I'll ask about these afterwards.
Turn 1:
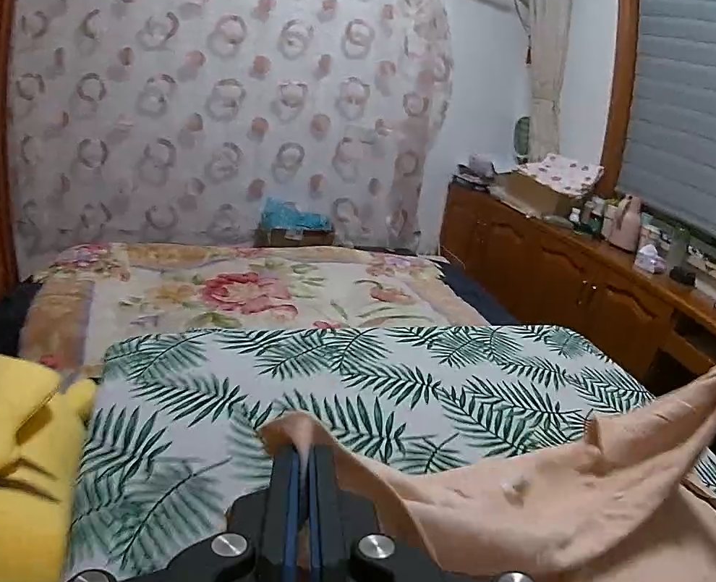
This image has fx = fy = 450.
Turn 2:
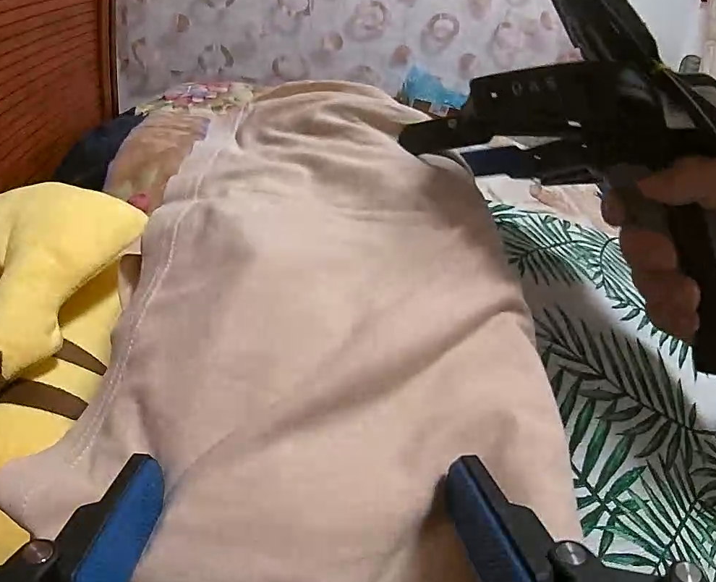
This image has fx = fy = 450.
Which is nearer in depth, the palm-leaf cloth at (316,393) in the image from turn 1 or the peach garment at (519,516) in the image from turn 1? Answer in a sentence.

Comparing the palm-leaf cloth at (316,393) in the image from turn 1 and the peach garment at (519,516) in the image from turn 1, the smaller distance from the camera belongs to the peach garment.

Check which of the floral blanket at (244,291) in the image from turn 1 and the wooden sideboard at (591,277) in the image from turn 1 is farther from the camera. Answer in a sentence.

Ranking the floral blanket at (244,291) in the image from turn 1 and the wooden sideboard at (591,277) in the image from turn 1 by depth, the farther comes out as the wooden sideboard.

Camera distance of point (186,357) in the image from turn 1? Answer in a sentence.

From where the picture was taken, point (186,357) in the image from turn 1 is about 0.43 m away.

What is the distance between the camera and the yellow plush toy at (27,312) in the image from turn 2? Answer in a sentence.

In camera coordinates, the yellow plush toy at (27,312) in the image from turn 2 has a depth of 0.22 m.

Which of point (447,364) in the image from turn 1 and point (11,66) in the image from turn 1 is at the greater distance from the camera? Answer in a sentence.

Between point (447,364) in the image from turn 1 and point (11,66) in the image from turn 1, the more distant from the lens is point (11,66) in the image from turn 1.

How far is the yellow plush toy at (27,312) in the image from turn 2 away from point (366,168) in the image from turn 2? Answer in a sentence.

Measured point to point, the yellow plush toy at (27,312) in the image from turn 2 and point (366,168) in the image from turn 2 are 0.22 m apart.

